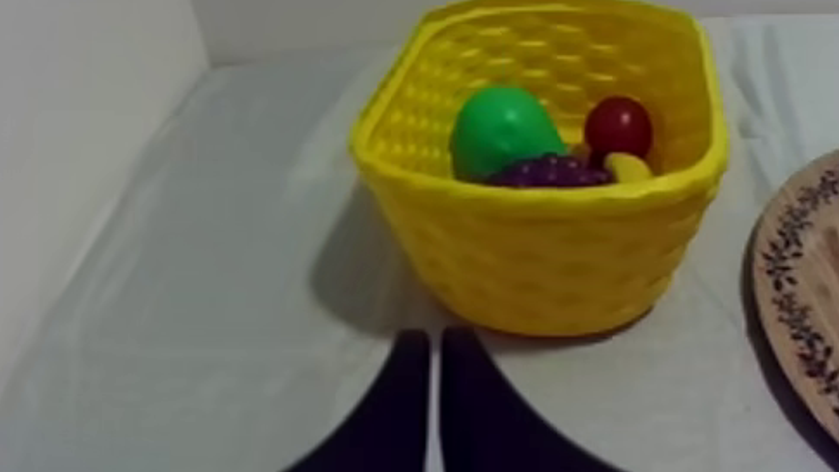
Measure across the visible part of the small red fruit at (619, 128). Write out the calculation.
Actual size ≈ 4.8 cm
Endpoints: (584, 137), (650, 122)
Size in pixels = sqrt((650 - 584)^2 + (137 - 122)^2) = 68 px
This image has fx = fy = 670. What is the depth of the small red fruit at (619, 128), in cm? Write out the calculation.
Depth = focal length * actual size / size in pixels = 670 * 4.8 / 68 = 47.3 cm
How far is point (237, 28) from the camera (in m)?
0.711
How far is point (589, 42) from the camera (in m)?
0.463
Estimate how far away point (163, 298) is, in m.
0.440
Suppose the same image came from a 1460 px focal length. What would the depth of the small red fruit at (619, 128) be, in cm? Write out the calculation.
Depth = focal length * actual size / size in pixels = 1460 * 4.8 / 68 = 103.1 cm
